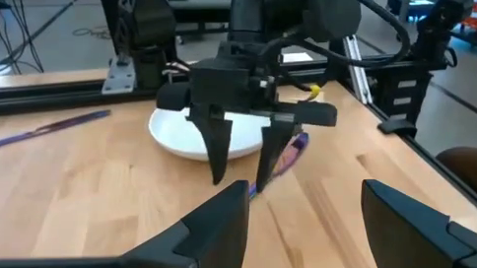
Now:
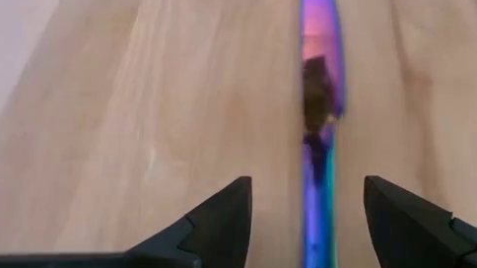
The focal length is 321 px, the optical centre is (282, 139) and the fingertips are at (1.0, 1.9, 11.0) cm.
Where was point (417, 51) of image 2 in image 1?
[291, 239]
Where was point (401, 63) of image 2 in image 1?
[285, 247]
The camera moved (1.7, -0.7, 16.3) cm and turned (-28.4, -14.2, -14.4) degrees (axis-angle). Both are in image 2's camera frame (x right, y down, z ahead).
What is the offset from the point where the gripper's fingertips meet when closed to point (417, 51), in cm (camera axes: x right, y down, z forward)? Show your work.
Same point in image 1: (291, 239)
Lens distortion: small
With the camera's turn undone = (291, 239) rotated by (28.4, 14.2, 14.4) degrees = (367, 87)
Parallax in x = 367 − 417 = -50 px
Pixels from centre = 367 − 282 = 85 px
Depth = (focal length × move right − pixels from centre × move ahead) ÷ parallax = (321 × 1.7 − 85 × 16.3) ÷ (-50) = (545.7 − 1385.5) ÷ (-50) = -839.8 ÷ (-50) = 16.8 cm
Right of the camera = (x − centre x) × depth ÷ focal length = (417 − 282) × 16.8 ÷ 321 = 7.1 cm
Down from the camera = (y − centre y) × depth ÷ focal length = (51 − 139) × 16.8 ÷ 321 = -4.6 cm
Offset = (right, down, depth) − fingertips = (7.1, -4.6, 16.8) − (1.0, 1.9, 11.0) = (6.1, -6.5, 5.8) cm
If I closed now, would that point be between the fingertips? no
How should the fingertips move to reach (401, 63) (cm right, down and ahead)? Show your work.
Same point in image 1: (285, 247)
Lens distortion: small
With the camera's turn undone = (285, 247) rotated by (28.4, 14.2, 14.4) degrees = (359, 93)
Parallax in x = 359 − 401 = -42 px
Pixels from centre = 359 − 282 = 77 px
Depth = (focal length × move right − pixels from centre × move ahead) ÷ parallax = (321 × 1.7 − 77 × 16.3) ÷ (-42) = (545.7 − 1255.1) ÷ (-42) = -709.4 ÷ (-42) = 16.9 cm
Right of the camera = (x − centre x) × depth ÷ focal length = (401 − 282) × 16.9 ÷ 321 = 6.3 cm
Down from the camera = (y − centre y) × depth ÷ focal length = (63 − 139) × 16.9 ÷ 321 = -4.0 cm
Offset = (right, down, depth) − fingertips = (6.3, -4.0, 16.9) − (1.0, 1.9, 11.0) = (5.3, -5.9, 5.9) cm
If I closed now, would that point be between the fingertips? no
